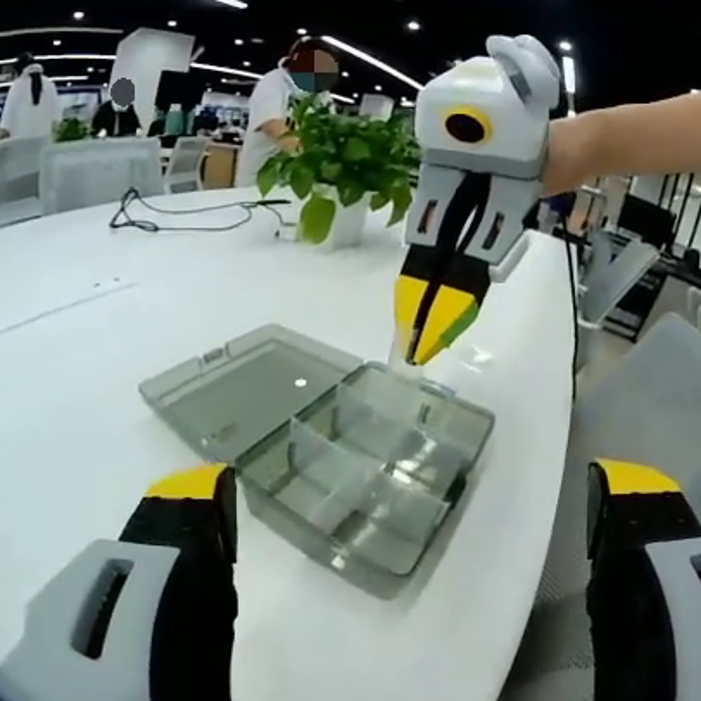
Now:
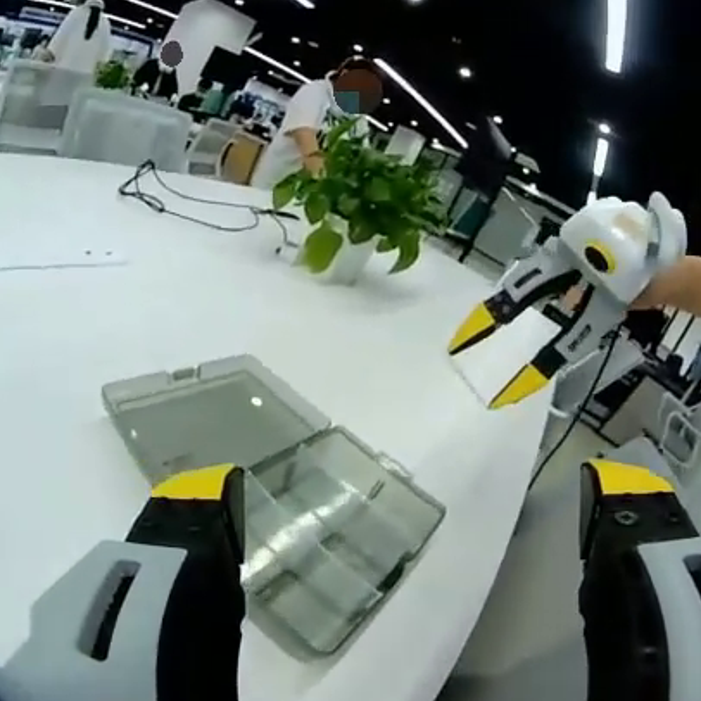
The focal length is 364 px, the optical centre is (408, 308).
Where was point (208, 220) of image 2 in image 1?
[202, 225]
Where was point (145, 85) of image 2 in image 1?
[104, 131]
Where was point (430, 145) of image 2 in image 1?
[400, 105]
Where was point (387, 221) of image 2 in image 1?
[374, 177]
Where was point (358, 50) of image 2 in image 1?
[303, 33]
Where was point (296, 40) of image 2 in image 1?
[239, 42]
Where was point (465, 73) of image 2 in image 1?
[413, 27]
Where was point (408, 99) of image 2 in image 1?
[365, 66]
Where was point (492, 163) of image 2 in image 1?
hidden
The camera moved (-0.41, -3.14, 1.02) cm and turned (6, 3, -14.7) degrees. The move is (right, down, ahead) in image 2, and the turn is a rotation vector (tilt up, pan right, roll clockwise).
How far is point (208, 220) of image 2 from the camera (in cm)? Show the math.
Same point in image 1: (202, 225)
Lens distortion: too large to triangulate
Depth ≈ 68.2 cm
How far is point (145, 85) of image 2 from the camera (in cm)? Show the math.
Same point in image 1: (104, 131)
Lens distortion: too large to triangulate
Depth ≈ 237.9 cm
